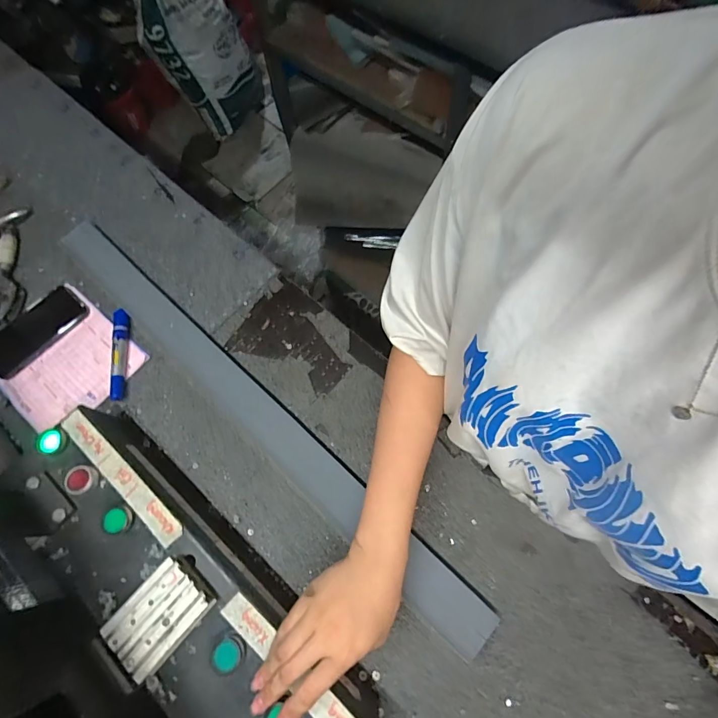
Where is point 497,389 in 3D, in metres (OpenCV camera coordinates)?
(0.096, 0.021, 0.281)

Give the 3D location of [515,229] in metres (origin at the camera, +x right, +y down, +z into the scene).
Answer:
(0.093, -0.077, 0.239)

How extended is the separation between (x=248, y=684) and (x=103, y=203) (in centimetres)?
71.5

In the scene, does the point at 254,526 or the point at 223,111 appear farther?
the point at 223,111

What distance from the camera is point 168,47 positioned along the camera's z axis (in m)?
1.618

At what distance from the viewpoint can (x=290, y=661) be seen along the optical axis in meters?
0.339

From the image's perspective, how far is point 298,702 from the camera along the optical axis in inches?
12.70

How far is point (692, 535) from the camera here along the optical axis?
22.2 centimetres

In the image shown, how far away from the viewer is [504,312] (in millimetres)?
258

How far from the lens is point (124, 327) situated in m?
0.572

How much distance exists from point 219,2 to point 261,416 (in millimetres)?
1907

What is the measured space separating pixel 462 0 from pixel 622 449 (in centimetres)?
74.8

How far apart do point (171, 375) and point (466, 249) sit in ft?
1.456

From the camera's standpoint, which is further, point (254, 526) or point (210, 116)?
point (210, 116)

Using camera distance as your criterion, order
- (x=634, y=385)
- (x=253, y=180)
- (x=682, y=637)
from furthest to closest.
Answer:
(x=253, y=180) > (x=682, y=637) > (x=634, y=385)

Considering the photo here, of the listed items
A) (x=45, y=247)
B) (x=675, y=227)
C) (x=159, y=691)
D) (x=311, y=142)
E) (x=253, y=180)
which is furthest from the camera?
(x=253, y=180)

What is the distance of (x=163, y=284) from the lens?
60.5cm

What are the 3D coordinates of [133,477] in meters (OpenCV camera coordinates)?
(-0.239, 0.126, 0.429)

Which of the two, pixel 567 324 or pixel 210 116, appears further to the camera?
pixel 210 116

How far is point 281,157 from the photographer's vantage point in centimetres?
179.1

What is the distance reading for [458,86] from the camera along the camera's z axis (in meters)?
0.749

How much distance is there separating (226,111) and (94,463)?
1.912 m

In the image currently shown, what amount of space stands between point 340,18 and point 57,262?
29.26 inches
